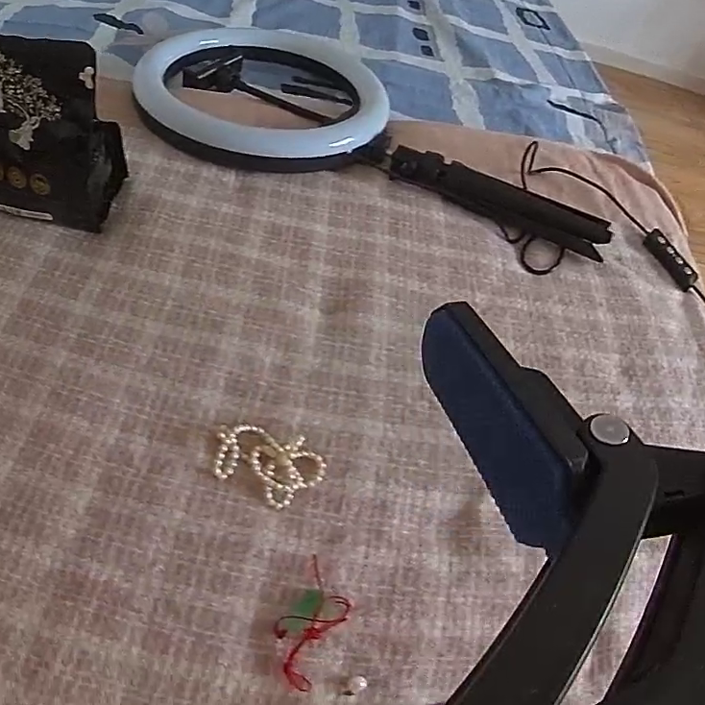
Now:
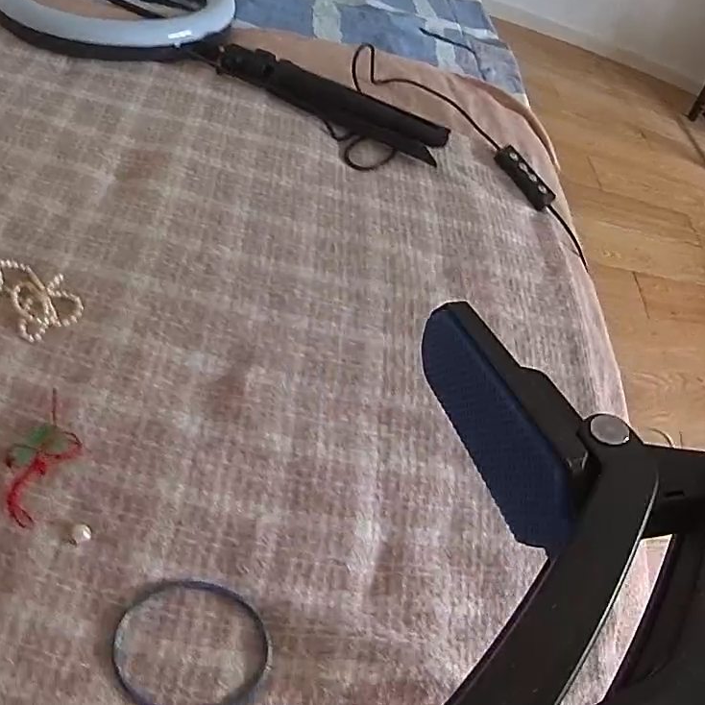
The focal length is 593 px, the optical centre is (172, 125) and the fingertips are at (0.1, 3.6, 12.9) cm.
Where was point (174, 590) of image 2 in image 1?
out of view
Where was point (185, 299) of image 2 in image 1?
[418, 440]
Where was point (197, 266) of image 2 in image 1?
[421, 403]
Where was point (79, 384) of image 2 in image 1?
[335, 545]
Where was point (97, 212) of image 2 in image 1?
[315, 356]
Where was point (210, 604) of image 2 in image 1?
out of view
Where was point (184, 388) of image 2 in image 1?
[429, 529]
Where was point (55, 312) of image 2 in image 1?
[299, 475]
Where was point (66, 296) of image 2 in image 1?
[307, 455]
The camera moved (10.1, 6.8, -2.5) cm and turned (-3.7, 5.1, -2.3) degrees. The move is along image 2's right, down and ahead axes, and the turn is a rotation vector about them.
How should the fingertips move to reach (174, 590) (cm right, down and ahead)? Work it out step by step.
Same point in image 1: out of view, so can't triangulate
Estimated depth ≈ 20.6 cm
Right of the camera ≈ 0.1 cm
Down from the camera ≈ 20.9 cm
Offset = (right, down, depth) − fingertips = (0.1, 20.9, 20.6) − (0.1, 3.6, 12.9) = (0.0, 17.3, 7.7) cm
Is that point where the fingertips would close? no
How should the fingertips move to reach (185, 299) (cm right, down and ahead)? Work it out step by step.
Same point in image 1: (418, 440)
Lens distortion: too large to triangulate
Estimated depth ≈ 33.6 cm
Right of the camera ≈ 0.8 cm
Down from the camera ≈ 10.1 cm
Offset = (right, down, depth) − fingertips = (0.8, 10.1, 33.6) − (0.1, 3.6, 12.9) = (0.7, 6.5, 20.7) cm
Is that point where the fingertips would close? no
